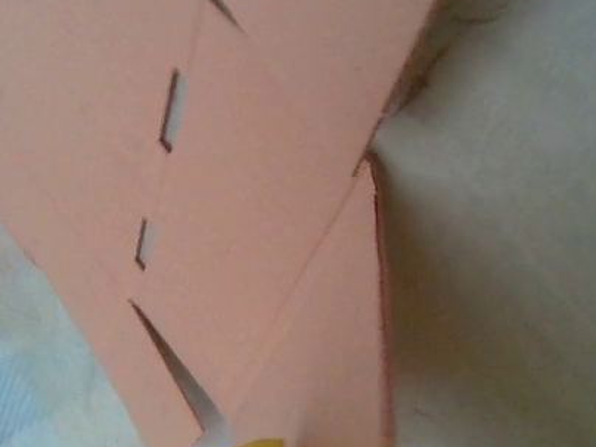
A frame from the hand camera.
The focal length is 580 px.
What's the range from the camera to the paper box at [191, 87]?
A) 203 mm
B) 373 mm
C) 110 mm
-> C
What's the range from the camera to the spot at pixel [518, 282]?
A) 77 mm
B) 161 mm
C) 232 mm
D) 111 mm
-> A
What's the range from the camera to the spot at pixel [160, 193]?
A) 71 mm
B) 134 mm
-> B
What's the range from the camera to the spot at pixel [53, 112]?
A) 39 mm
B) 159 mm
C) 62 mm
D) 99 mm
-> B
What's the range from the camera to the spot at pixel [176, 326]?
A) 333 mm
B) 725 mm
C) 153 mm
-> C
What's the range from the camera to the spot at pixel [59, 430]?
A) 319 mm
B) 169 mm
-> A
